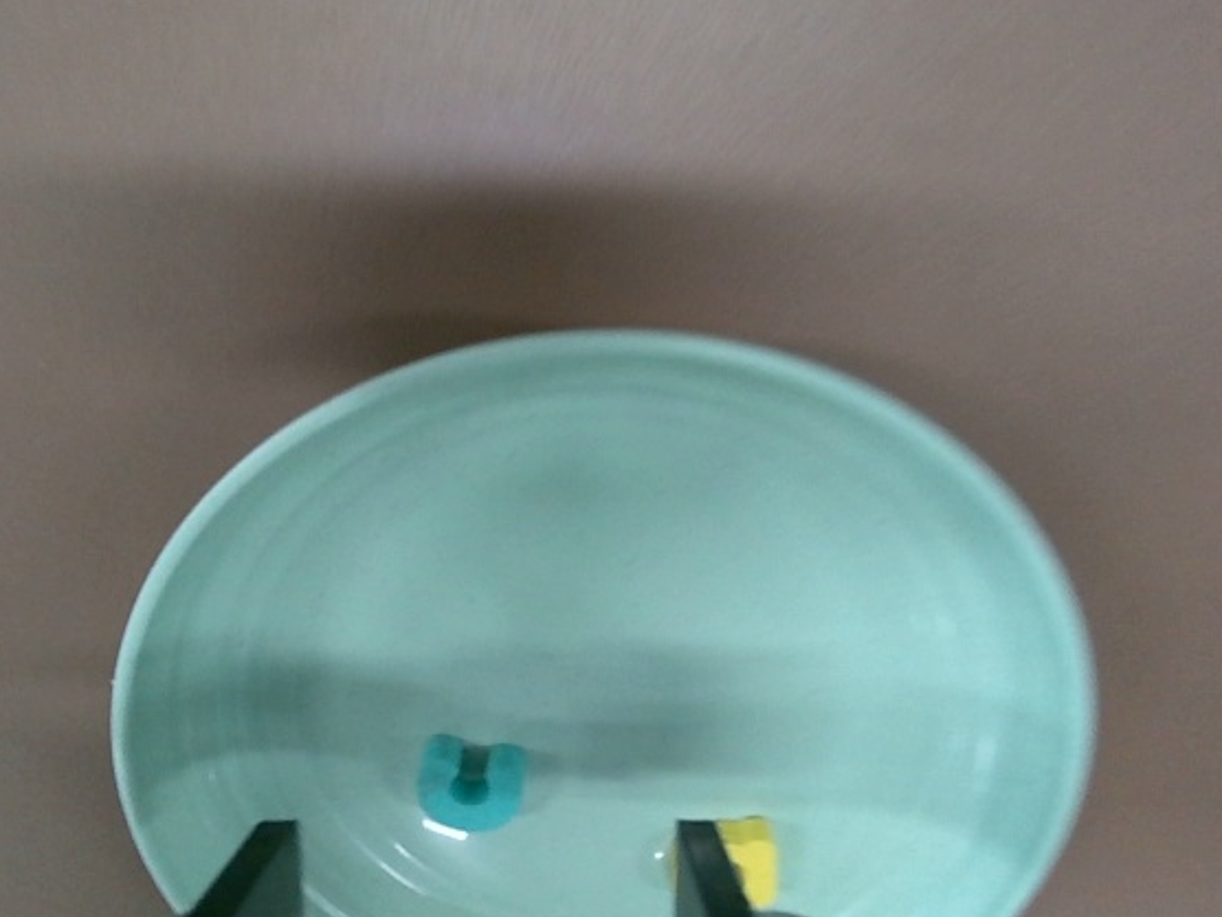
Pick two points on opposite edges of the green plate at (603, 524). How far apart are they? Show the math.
Physical size ≈ 18.8 cm
Edges: (113, 691), (1093, 691)
Size in pixels = 1093 − 113 = 980 px
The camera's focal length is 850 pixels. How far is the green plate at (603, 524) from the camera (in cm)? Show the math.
Depth = focal length × physical size / size in pixels = 850 × 18.8 / 980 = 16.3 cm
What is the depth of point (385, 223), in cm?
15.1
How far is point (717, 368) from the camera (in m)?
0.143
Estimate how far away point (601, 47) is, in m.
0.139
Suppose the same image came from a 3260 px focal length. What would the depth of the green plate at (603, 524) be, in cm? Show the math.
Depth = focal length × physical size / size in pixels = 3260 × 18.8 / 980 = 62.5 cm
